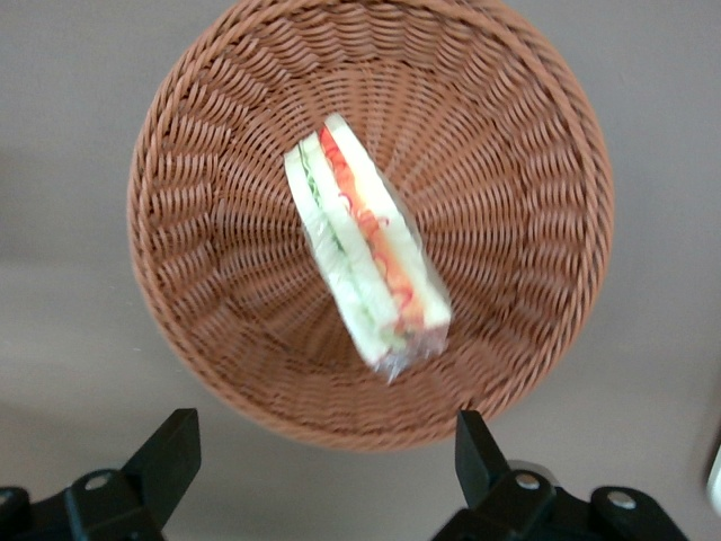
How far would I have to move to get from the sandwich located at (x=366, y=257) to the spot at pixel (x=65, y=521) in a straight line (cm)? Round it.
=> They're about 15cm apart.
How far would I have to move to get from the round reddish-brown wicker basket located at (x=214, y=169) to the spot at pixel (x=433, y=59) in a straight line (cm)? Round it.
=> They're about 16cm apart.
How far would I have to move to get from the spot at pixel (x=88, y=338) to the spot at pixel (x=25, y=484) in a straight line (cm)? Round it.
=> They're about 16cm apart.
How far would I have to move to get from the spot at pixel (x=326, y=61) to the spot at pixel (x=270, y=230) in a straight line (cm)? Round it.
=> They're about 12cm apart.
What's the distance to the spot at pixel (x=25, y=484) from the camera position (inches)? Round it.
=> Estimated at 15in.
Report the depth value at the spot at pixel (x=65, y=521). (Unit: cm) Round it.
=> 9cm or so.
